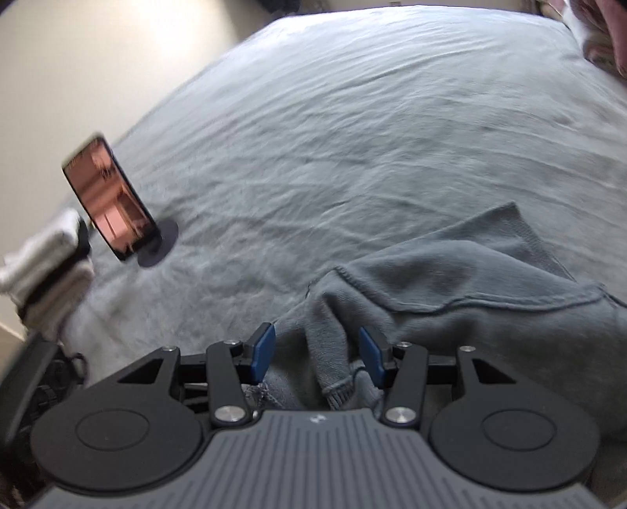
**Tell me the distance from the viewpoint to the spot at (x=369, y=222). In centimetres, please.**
26.9 cm

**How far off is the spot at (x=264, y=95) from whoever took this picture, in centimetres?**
54.2 cm

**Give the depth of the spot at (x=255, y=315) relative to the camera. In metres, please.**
0.251 m

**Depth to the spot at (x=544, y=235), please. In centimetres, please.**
20.1 cm

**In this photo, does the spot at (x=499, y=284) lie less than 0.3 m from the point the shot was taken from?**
yes

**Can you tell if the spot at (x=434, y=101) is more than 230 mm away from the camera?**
yes

